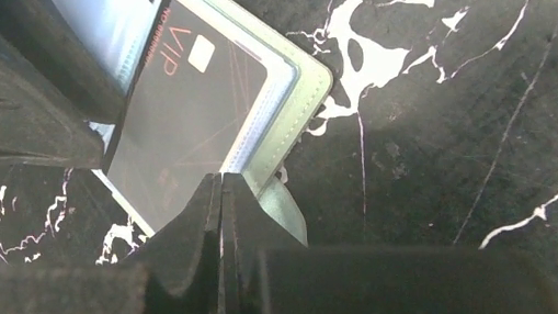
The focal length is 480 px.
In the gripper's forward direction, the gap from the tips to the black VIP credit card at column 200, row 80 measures 1.5 inches.
